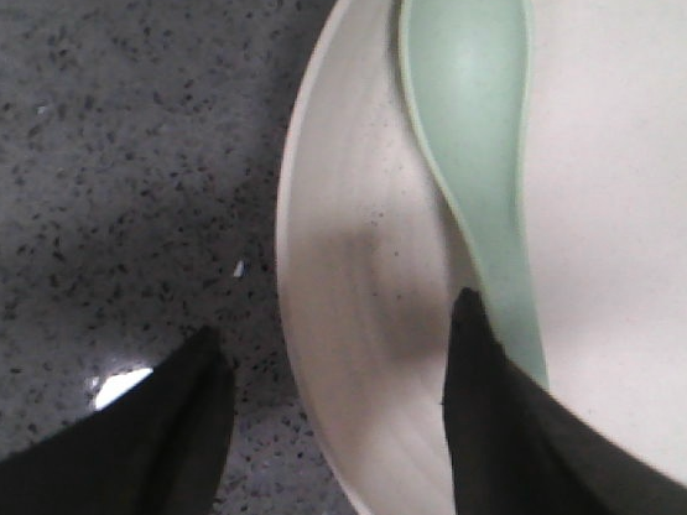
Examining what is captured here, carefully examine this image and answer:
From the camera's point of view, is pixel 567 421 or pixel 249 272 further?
pixel 249 272

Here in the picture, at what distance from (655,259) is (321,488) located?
11.9 cm

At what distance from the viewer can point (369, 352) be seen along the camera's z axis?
0.159 metres

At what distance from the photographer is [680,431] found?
18.7 centimetres

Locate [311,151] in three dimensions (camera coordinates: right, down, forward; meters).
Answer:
(-0.008, -0.025, 0.141)

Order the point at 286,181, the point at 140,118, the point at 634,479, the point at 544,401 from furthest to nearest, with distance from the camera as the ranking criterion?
the point at 140,118, the point at 286,181, the point at 544,401, the point at 634,479

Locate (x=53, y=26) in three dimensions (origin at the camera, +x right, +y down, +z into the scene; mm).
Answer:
(-75, -60, 159)

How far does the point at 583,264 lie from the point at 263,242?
3.68 inches

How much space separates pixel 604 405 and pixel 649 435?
0.059 feet

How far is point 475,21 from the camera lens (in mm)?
148

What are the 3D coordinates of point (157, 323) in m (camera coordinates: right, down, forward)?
(-0.050, 0.018, 0.166)

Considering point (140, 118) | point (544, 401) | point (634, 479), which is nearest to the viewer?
point (634, 479)

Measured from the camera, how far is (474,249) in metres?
0.161

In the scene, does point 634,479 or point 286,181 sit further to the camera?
point 286,181

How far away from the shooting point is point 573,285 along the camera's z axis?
0.178 metres

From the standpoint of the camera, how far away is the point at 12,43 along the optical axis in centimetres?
15.8

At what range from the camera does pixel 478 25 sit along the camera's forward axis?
14.8cm

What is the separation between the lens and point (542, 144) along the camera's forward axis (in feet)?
0.563

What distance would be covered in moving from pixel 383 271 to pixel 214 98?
0.066m

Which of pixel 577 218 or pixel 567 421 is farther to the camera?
pixel 577 218

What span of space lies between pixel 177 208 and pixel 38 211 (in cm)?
3.5

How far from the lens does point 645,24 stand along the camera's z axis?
17.2 cm

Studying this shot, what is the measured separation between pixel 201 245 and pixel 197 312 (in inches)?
0.72
